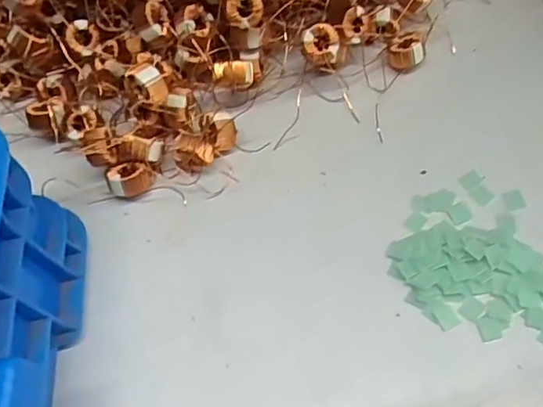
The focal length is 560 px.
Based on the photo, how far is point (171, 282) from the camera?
12.61 inches

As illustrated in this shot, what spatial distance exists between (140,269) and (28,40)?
163 millimetres

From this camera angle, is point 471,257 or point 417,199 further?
point 417,199

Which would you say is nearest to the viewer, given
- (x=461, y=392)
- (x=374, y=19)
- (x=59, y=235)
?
(x=461, y=392)

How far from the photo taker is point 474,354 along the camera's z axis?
0.905 feet

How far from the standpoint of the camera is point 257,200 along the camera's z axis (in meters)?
0.340

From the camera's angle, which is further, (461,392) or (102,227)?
(102,227)

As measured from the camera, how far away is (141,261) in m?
0.329

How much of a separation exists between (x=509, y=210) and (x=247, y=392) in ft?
0.581

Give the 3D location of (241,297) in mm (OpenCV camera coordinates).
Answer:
(-16, 52, 311)

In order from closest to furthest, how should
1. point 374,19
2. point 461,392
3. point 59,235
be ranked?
1. point 461,392
2. point 59,235
3. point 374,19

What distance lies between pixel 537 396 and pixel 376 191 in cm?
13.8

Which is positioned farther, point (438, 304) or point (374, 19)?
point (374, 19)

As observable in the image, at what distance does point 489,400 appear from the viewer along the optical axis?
266 mm

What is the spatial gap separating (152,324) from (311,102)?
172mm

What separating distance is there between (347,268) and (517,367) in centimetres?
10.0

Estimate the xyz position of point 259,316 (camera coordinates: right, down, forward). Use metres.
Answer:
(-0.006, 0.062, 0.304)

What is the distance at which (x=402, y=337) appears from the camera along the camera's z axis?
28.6 centimetres

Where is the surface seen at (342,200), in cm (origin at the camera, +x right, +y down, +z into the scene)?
(4.2, -0.2, 33.2)

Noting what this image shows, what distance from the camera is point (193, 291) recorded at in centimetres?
31.6

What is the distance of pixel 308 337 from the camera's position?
295 mm

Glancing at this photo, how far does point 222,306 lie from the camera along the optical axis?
1.017 ft

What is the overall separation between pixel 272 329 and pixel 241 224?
0.222 feet
